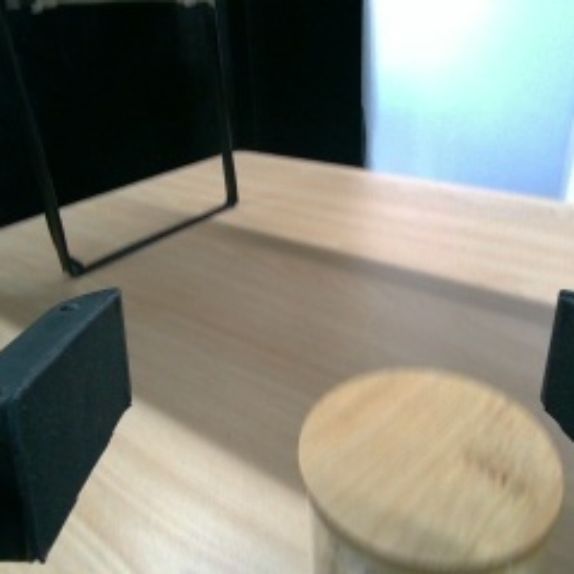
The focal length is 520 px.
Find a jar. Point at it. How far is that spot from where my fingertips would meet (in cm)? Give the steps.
Where the fingertips would meet: at (331, 316), depth: about 11.2 cm
Jar: at (424, 472), depth: about 13.0 cm
Ahead = object depth - fingertip depth = 13.0 - 11.2 = 1.8 cm
Right of the fingertips: about 2.5 cm
Down from the fingertips: about 4.0 cm
Straight-line distance = sqrt(ahead^2 + right^2 + down^2) = sqrt(1.8^2 + 2.5^2 + 4.0^2) = 5.0 cm
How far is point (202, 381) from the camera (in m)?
0.300
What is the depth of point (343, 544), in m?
0.120
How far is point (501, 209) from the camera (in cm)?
51.6
